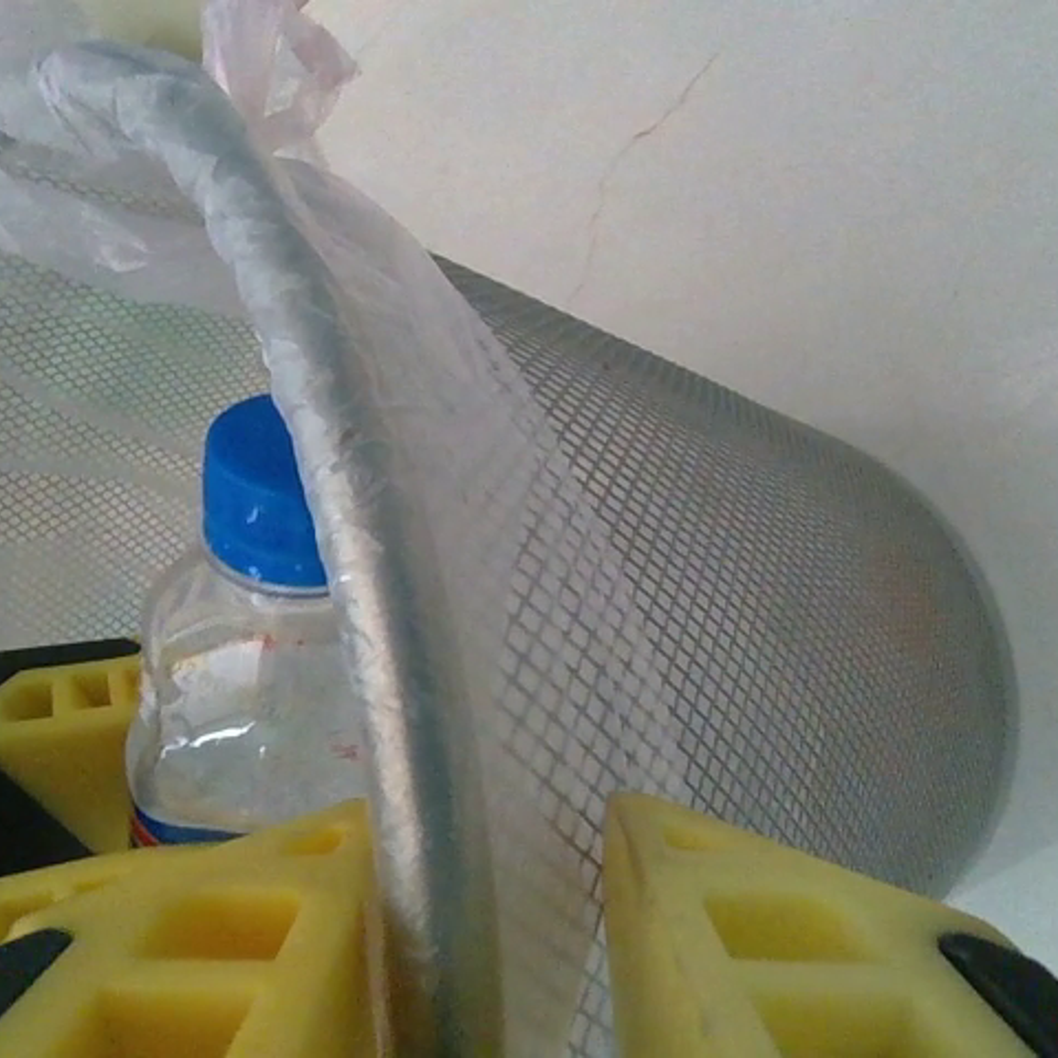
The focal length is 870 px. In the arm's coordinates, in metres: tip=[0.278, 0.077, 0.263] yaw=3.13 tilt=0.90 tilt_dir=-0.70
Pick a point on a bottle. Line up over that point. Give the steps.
Bottle: pixel (234, 607)
Spot straight below the gripper: (896, 717)
Gap right in the image ≈ -0.052 m
Gap up in the image ≈ 0.023 m
Image right, in the arm's axes = (cos(yaw), sin(yaw)) = (cos(3.13), sin(3.13)) = (-1.000, 0.012)
Image up, in the arm's axes = (-sin(yaw), cos(yaw)) = (-0.012, -1.000)
Move = gap right · image right + gap up · image up = -0.052 · (-1.000, 0.012) + 0.023 · (-0.012, -1.000) = (0.052, -0.024) m
Goal = tip + move = (0.278, 0.077) + (0.052, -0.024) = (0.330, 0.053) m
Length of the move = √(0.052² + (-0.024)²) = 0.057 m
Lined up before moving (within 0.02 m)? 0.057 ≥ 0.02, so no
